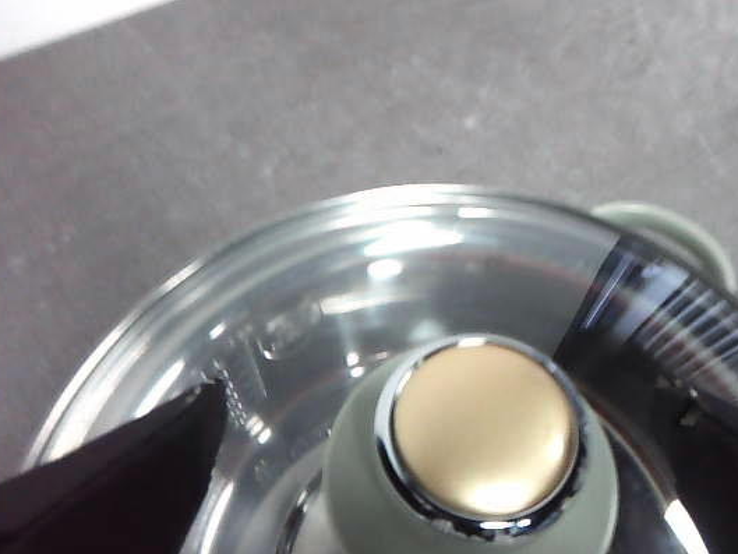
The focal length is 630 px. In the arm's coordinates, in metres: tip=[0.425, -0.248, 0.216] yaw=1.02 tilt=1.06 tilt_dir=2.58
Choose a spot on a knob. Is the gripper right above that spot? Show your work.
Knob: pixel (473, 468)
Spot straight below the gripper: (440, 412)
Offset right in the picture ~ 0.006 m
Offset up in the picture ~ -0.012 m
Picture right, in the arm's axes = (cos(yaw), sin(yaw)) = (cos(1.02), sin(1.02)) = (0.523, 0.852)
Picture up, in the arm's axes = (-sin(yaw), cos(yaw)) = (-0.852, 0.523)
Move = offset right * picture right + offset up * picture up = 0.006 * (0.523, 0.852) + (-0.012) * (-0.852, 0.523) = (0.013, -0.001) m
New position = tip + move = (0.425, -0.248) + (0.013, -0.001) = (0.438, -0.249) m
Distance to move = sqrt(0.013**2 + (-0.001)**2) = 0.013 m
Lined up (within 0.02 m)? 0.013 < 0.02, so yes
